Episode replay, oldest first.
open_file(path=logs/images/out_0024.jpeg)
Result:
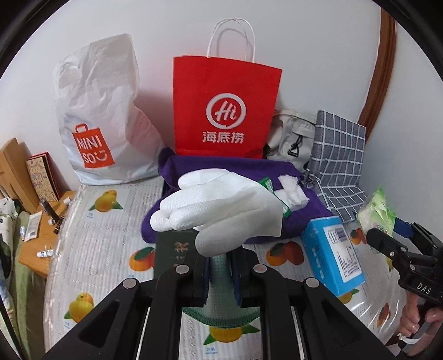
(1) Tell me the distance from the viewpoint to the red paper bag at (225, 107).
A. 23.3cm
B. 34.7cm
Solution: B. 34.7cm
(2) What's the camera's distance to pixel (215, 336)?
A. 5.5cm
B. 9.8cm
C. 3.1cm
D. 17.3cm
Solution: D. 17.3cm
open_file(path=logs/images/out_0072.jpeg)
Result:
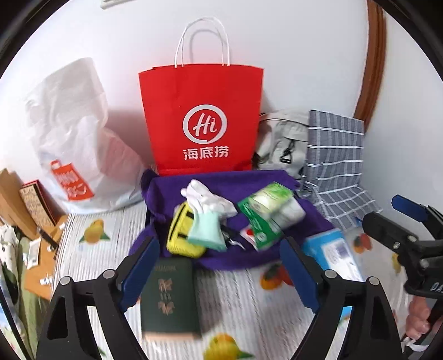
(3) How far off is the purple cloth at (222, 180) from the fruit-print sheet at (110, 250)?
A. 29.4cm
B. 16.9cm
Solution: A. 29.4cm
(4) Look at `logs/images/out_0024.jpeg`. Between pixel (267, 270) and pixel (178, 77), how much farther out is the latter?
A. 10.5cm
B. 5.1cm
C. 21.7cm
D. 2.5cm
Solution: C. 21.7cm
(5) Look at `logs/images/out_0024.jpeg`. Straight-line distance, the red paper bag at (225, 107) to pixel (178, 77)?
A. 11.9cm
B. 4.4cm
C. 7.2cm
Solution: A. 11.9cm
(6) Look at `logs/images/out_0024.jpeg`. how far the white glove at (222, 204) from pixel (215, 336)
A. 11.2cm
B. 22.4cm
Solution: B. 22.4cm
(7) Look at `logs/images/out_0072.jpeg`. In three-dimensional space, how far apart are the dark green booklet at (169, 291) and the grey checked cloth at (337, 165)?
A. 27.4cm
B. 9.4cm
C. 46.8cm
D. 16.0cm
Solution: C. 46.8cm
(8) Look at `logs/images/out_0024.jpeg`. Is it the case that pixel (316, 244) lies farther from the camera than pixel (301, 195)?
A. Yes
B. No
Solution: B. No
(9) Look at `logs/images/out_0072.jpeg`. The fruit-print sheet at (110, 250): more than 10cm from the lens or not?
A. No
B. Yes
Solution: B. Yes
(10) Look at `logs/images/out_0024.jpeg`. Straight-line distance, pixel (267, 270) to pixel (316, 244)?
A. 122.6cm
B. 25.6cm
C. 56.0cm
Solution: B. 25.6cm
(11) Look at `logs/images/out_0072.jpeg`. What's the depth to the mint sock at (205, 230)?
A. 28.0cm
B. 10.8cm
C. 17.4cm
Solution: A. 28.0cm
